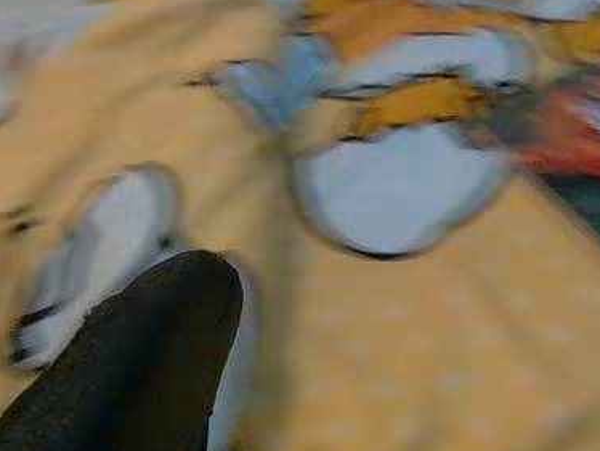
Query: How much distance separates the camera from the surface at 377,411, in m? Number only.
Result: 0.284
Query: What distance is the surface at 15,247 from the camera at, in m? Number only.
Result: 0.394
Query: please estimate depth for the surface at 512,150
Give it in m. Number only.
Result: 0.376
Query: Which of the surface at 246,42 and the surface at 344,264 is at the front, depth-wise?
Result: surface at 344,264
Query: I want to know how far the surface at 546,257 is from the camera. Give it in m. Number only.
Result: 0.311
